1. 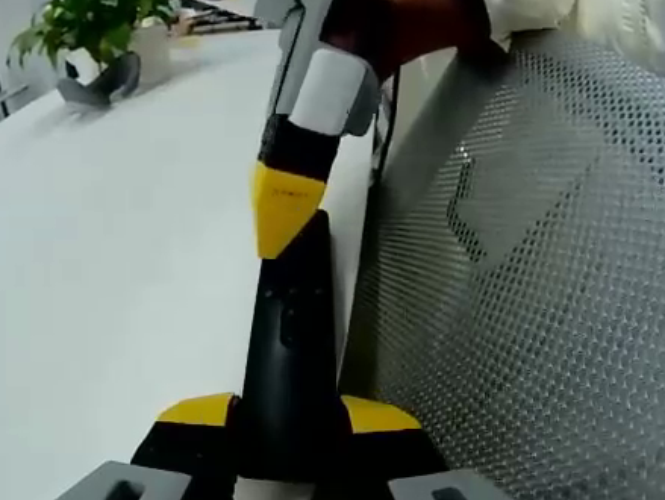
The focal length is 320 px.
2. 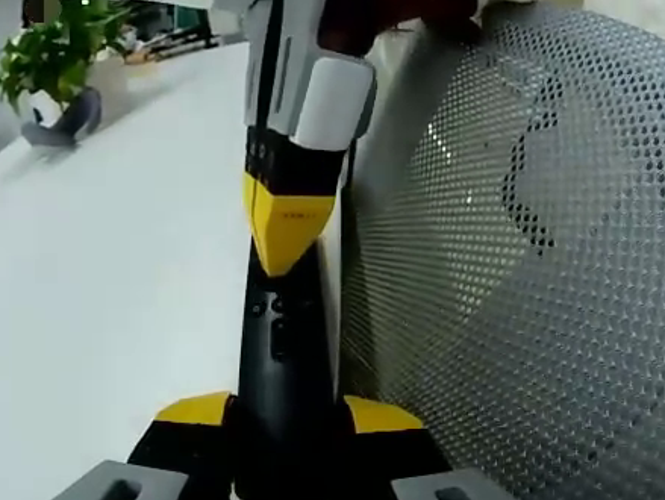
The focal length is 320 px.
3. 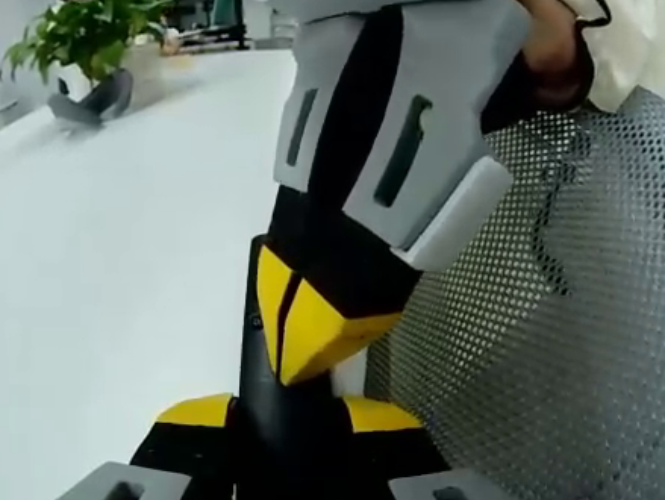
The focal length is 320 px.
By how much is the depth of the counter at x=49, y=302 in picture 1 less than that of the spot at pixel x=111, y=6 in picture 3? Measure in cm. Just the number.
19

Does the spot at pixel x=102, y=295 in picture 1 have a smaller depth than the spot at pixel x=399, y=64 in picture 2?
Yes

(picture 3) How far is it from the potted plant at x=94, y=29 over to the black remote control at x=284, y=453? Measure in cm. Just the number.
67

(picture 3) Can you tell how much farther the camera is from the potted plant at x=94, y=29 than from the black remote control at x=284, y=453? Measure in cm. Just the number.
26

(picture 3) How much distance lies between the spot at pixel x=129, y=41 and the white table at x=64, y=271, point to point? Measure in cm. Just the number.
51

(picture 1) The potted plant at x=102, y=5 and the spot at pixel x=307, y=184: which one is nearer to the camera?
spot at pixel x=307, y=184

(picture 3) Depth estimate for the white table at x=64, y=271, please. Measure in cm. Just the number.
17

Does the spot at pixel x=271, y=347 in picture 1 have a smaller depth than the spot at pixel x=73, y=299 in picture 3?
Yes

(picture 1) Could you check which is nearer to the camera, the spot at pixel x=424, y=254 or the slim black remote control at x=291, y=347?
slim black remote control at x=291, y=347

